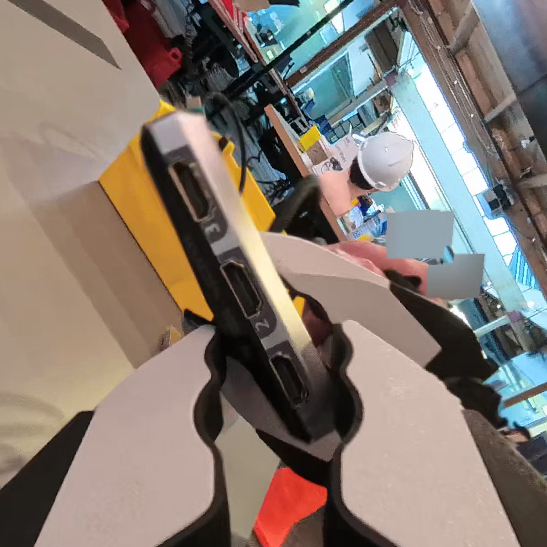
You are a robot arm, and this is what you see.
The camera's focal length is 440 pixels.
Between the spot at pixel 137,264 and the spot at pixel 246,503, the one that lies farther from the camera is the spot at pixel 137,264.
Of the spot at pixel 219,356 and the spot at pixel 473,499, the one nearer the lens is the spot at pixel 473,499.
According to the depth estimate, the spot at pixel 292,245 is 158 millimetres from the camera.
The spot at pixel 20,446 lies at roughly 229 millimetres from the camera.
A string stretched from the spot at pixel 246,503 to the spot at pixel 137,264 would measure 253 millimetres.
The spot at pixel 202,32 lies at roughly 4271 millimetres from the camera.
